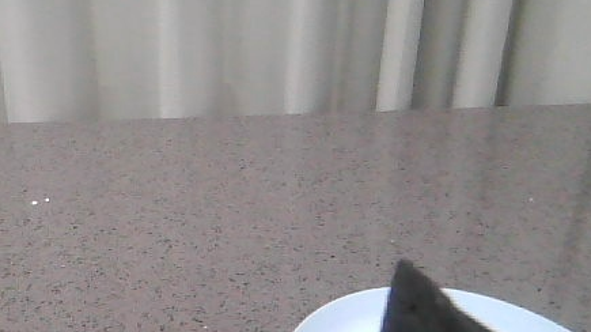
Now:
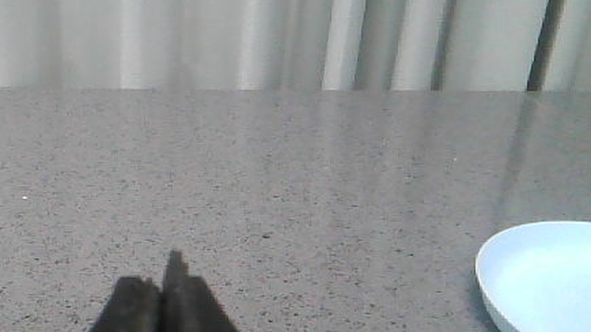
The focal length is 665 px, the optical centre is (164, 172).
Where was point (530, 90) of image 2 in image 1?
out of view
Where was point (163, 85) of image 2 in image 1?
[205, 111]
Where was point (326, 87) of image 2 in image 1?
[381, 108]
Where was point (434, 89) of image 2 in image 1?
[499, 105]
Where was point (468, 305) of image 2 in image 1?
out of view
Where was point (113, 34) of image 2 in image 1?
[150, 62]
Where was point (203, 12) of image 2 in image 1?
[244, 34]
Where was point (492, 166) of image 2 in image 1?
[573, 207]
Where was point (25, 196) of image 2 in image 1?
[63, 264]
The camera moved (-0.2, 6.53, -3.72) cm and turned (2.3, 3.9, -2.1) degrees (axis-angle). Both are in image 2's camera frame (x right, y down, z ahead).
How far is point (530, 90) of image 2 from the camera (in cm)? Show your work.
Same point in image 1: out of view, so can't triangulate
Estimated depth ≈ 79.3 cm
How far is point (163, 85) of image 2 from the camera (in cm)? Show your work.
Same point in image 1: (205, 111)
Lens distortion: small
Without the rotation = (205, 111) rotated by (-2.3, -3.9, 2.1) degrees = (161, 139)
Parallax in y = 139 - 85 = 54 px
Pixels from centre = 139 - 172 = -33 px
Depth = (focal length · move down - pixels from centre · move ahead) / parallax = (665 · 6.53 - (-33) · (-3.72)) / 54 = (4342.45 - 122.76) / 54 = 4219.69 / 54 = 78.1 cm
